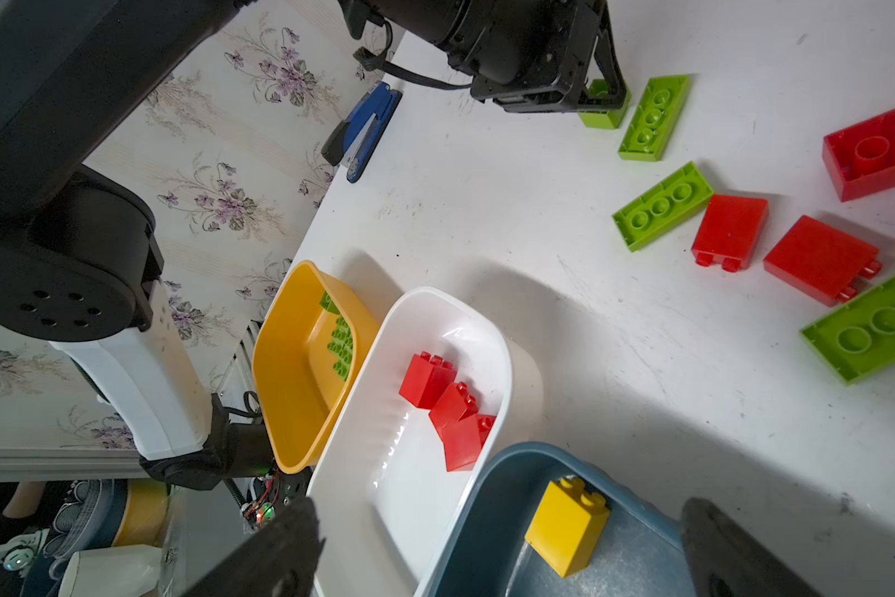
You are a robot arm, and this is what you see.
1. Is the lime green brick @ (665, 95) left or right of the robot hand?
right
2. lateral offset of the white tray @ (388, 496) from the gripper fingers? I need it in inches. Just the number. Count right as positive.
-4.1
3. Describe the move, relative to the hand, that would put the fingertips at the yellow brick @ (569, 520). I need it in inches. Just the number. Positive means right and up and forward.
(1.8, -4.8, 3.3)
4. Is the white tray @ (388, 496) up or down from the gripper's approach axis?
down
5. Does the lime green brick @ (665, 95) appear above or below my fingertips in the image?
above
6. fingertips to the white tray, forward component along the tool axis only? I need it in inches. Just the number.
7.5
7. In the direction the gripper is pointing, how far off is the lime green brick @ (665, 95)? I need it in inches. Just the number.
10.7
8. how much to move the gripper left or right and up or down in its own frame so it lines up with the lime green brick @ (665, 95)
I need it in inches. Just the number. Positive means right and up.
(5.5, 3.6)
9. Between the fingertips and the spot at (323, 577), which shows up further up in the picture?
the fingertips
